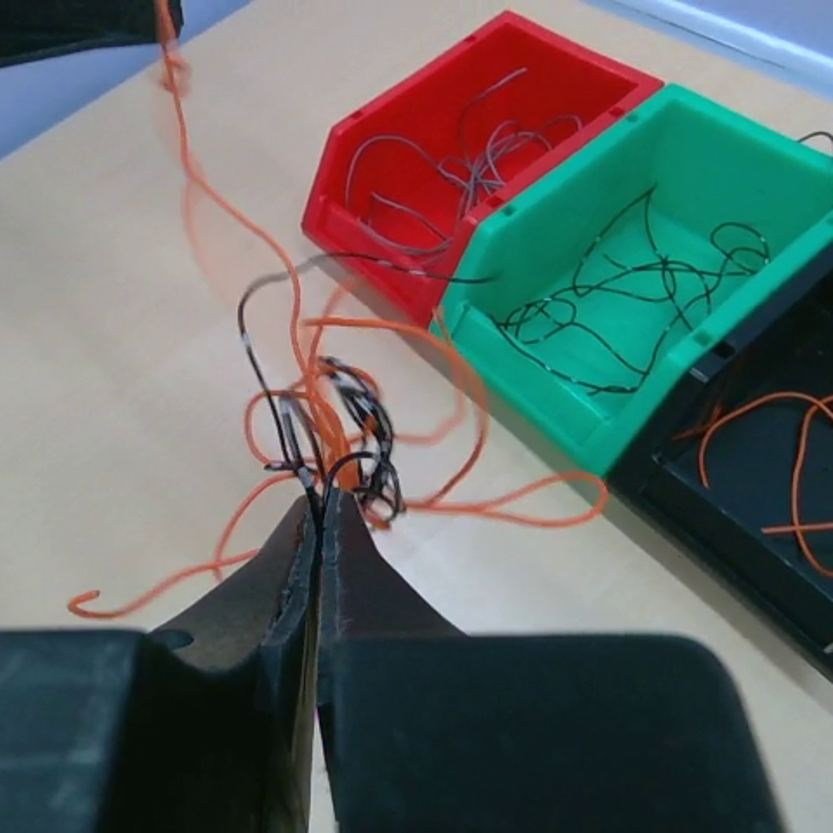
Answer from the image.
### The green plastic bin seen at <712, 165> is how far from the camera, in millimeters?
Roughly 362mm from the viewpoint.

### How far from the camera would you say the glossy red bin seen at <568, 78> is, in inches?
It's about 15.7in away.

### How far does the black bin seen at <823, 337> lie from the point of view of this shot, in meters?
Estimated at 0.348m.

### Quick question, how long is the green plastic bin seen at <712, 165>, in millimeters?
Approximately 185mm.

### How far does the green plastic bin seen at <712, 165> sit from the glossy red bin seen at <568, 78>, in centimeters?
~9.9cm

